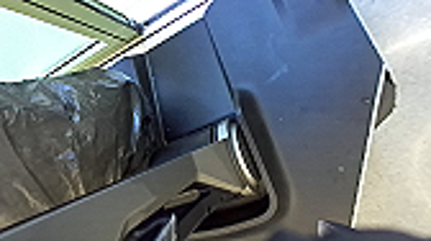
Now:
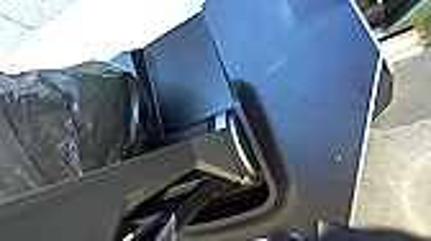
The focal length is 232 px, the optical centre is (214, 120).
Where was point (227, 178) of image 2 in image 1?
[228, 189]
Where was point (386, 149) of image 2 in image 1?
[388, 156]
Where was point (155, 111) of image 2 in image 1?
[157, 116]
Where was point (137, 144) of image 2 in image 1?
[137, 155]
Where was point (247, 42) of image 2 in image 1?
[249, 49]
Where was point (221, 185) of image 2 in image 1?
[222, 197]
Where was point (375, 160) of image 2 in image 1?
[378, 166]
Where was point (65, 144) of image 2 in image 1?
[65, 156]
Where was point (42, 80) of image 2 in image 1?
[44, 90]
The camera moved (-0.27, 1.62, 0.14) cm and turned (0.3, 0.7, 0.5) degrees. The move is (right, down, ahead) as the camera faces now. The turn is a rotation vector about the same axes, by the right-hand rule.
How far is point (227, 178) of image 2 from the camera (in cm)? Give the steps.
Match in image 1: (228, 189)
Lens distortion: small
Corrected for the turn = (228, 189) rotated by (-0.3, -0.7, -0.5) degrees = (226, 190)
Shift in y = 190 − 178 = 12 px
Pixels from centre = 190 − 120 = 70 px
Depth = (focal length × move down − pixels from centre × move ahead) / shift = (232 × 1.62 − 70 × 0.14) / 12 = (375.84 − 9.8) / 12 = 366.04 / 12 = 30.5 cm
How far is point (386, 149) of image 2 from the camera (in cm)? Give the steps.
Match in image 1: (388, 156)
Lens distortion: small
Corrected for the turn = (388, 156) rotated by (-0.3, -0.7, -0.5) degrees = (384, 155)
Shift in y = 155 − 149 = 6 px, too small to triangulate
Estimated depth ≈ 57.4 cm
